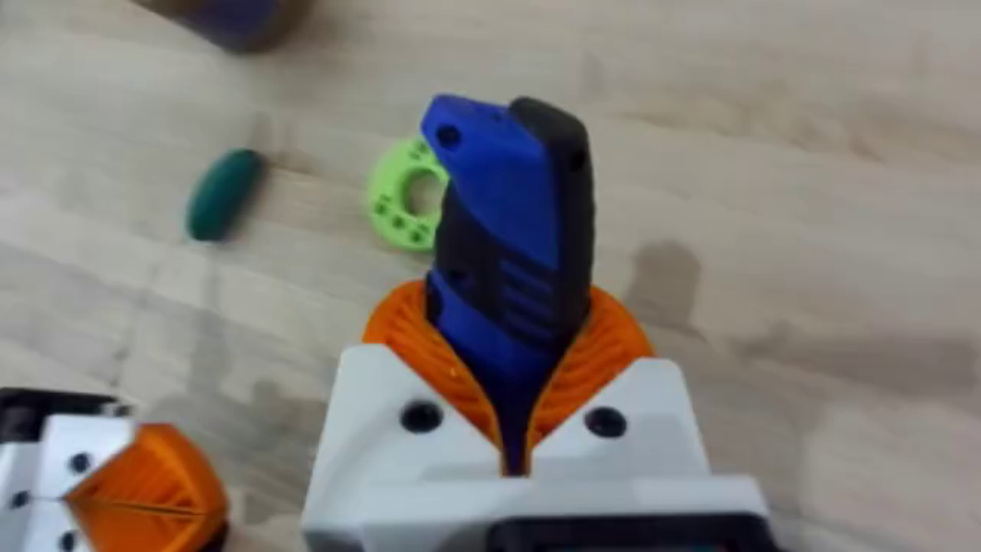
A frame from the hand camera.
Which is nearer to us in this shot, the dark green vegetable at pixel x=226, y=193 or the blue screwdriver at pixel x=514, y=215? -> blue screwdriver
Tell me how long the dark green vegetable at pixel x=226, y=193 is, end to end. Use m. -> 0.089
